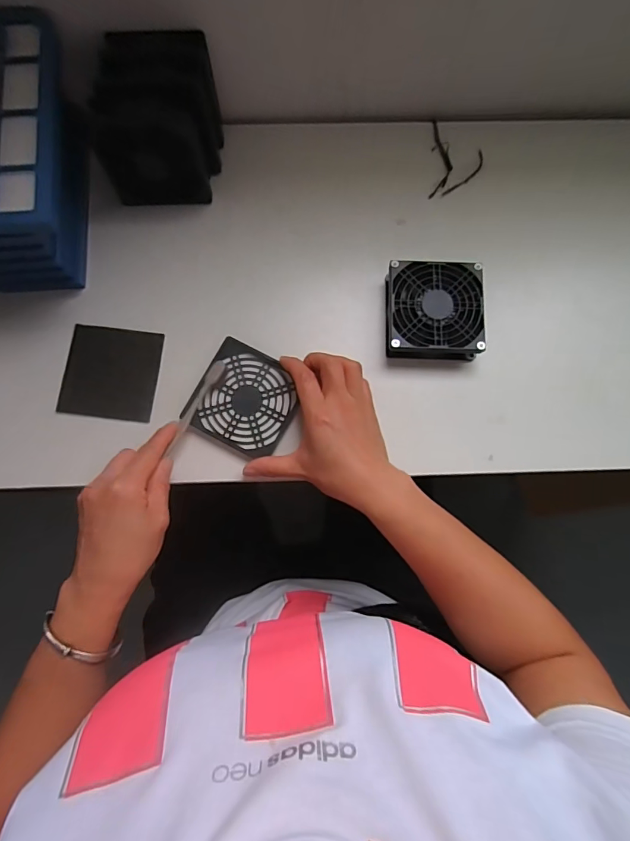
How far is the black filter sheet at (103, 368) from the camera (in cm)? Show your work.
Endpoints: (64, 369), (157, 381)
Physical span ≈ 9.5 cm
Span in pixels = sqrt((157 - 64)^2 + (381 - 369)^2) = 94 px
Focal length ≈ 440 px
Distance from the camera = focal length * physical span / span in pixels = 440 * 9.5 / 94 = 44.5 cm
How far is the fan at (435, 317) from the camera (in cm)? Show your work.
Endpoints: (385, 311), (484, 311)
Physical span ≈ 10.1 cm
Span in pixels = 484 - 385 = 99 px
Distance from the camera = focal length * physical span / span in pixels = 440 * 10.1 / 99 = 44.9 cm
